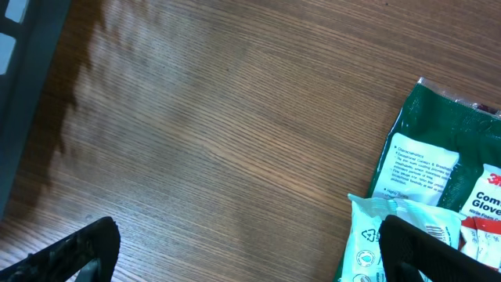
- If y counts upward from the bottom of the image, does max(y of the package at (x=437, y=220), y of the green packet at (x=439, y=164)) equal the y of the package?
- No.
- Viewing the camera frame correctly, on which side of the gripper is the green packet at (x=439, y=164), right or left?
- Right.
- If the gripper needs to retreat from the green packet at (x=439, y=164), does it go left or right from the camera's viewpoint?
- Left.
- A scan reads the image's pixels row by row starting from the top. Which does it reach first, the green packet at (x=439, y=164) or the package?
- The green packet.
